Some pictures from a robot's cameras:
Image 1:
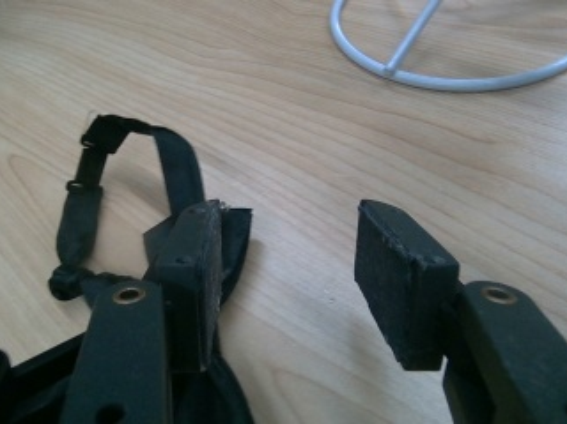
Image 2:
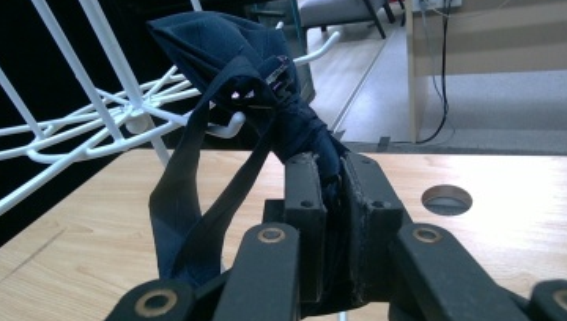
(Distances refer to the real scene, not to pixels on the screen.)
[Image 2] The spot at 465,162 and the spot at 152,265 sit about thirty-seven centimetres from each other.
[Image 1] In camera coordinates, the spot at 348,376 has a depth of twelve centimetres.
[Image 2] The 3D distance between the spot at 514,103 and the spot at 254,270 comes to one hundred ninety-seven centimetres.
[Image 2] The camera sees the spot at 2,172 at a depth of ninety-nine centimetres.
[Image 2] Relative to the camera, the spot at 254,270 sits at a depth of six centimetres.
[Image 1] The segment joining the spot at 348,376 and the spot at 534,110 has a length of fourteen centimetres.
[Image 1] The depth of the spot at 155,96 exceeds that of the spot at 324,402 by nine centimetres.
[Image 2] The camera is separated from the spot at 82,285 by thirty-seven centimetres.
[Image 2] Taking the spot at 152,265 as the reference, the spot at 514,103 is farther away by one hundred twenty-six centimetres.
